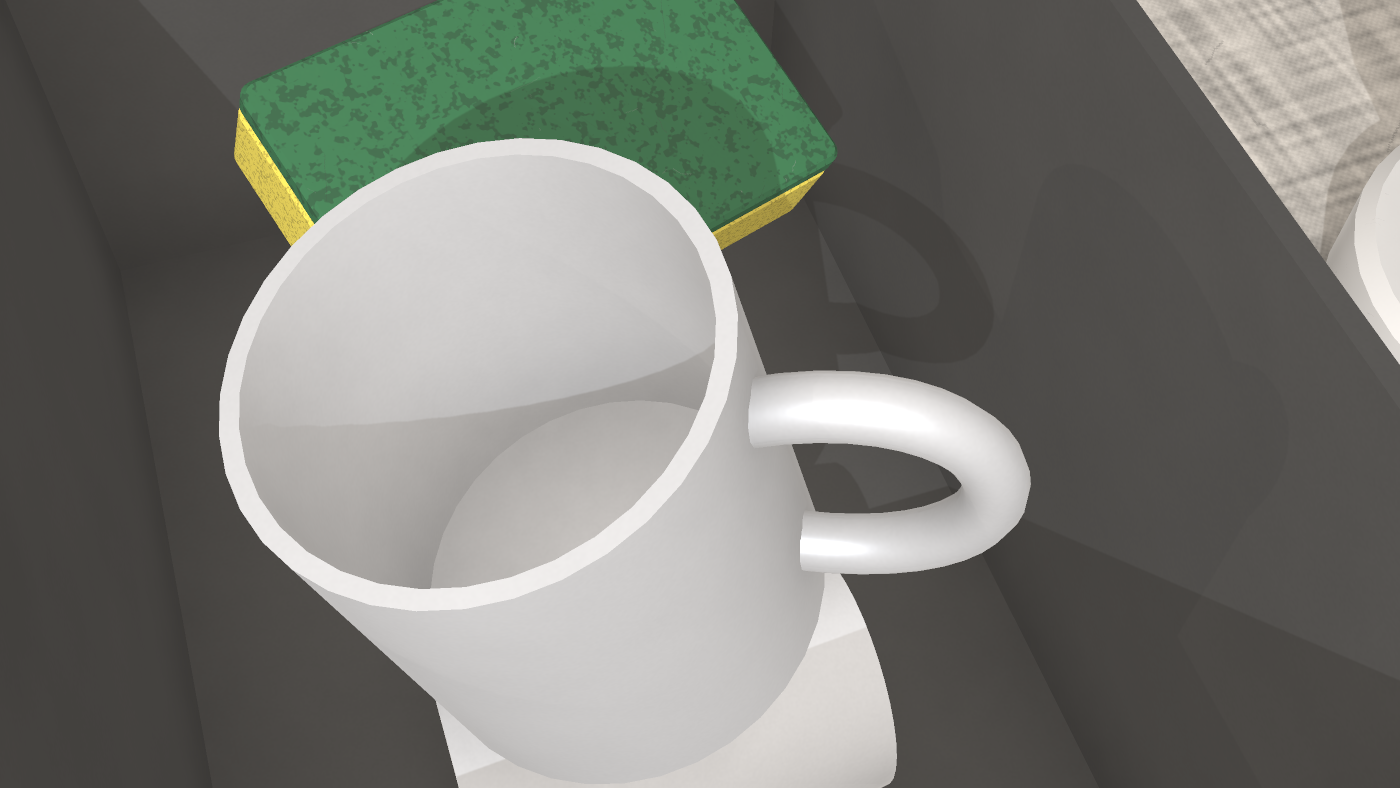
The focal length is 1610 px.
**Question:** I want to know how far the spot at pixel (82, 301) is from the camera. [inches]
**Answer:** 14

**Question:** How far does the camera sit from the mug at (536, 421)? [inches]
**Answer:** 12

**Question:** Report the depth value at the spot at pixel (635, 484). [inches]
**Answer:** 12

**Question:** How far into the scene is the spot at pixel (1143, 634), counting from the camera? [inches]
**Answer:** 13

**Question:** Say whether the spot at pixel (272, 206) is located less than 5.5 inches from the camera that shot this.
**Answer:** no

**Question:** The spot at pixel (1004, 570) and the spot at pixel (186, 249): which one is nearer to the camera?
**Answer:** spot at pixel (1004, 570)

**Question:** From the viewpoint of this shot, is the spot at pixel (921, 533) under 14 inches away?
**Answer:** yes

